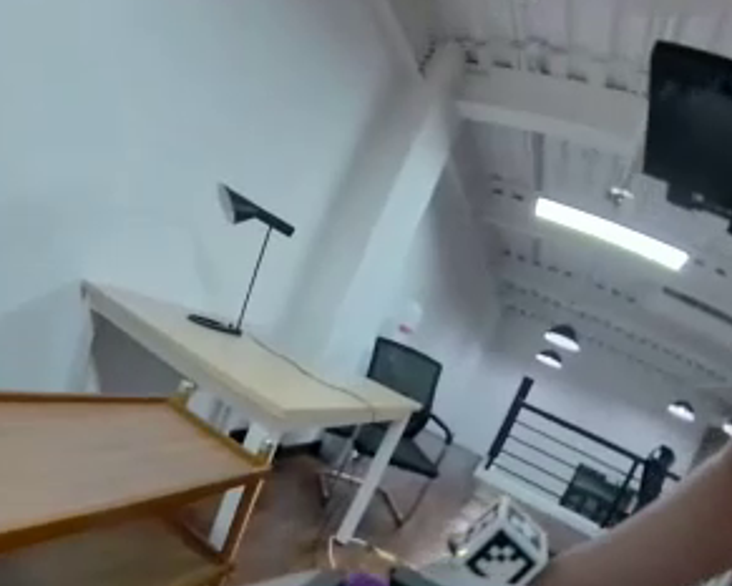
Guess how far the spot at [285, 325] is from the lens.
Looks like 209.9 centimeters.

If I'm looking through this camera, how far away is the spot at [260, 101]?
That's 154.2 centimeters.

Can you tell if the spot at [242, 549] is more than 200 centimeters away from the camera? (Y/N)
N

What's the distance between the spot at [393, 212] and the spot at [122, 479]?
Straight line: 213.3 centimeters.

